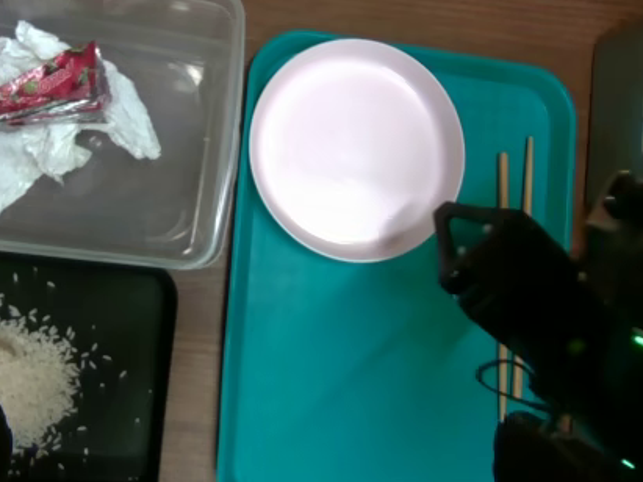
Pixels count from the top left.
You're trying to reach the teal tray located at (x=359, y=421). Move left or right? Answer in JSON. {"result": "right"}
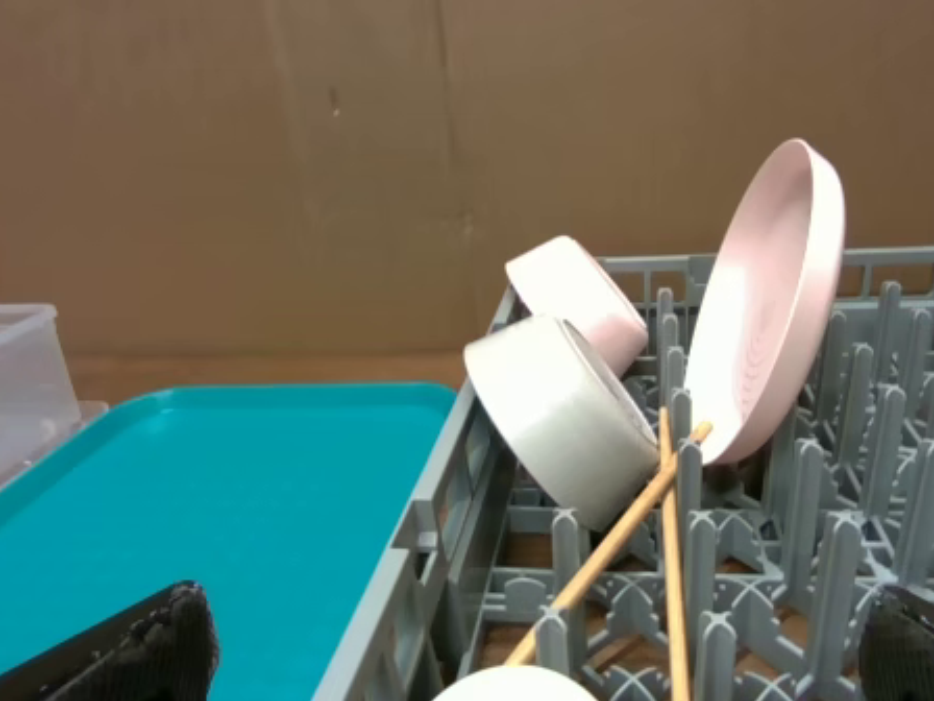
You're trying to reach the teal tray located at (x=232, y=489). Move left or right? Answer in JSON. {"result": "left"}
